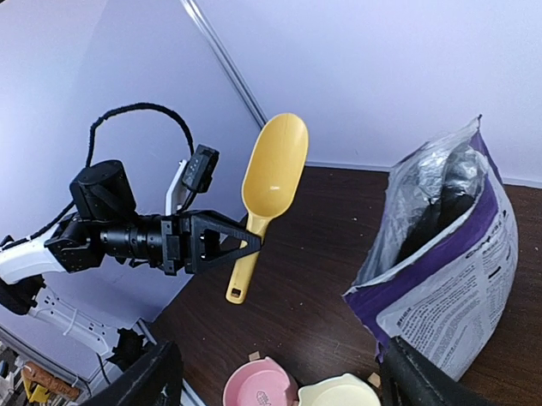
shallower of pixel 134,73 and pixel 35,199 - pixel 35,199
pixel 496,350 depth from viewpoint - 30 centimeters
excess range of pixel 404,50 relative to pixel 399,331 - 29 centimeters
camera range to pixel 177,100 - 77 centimeters
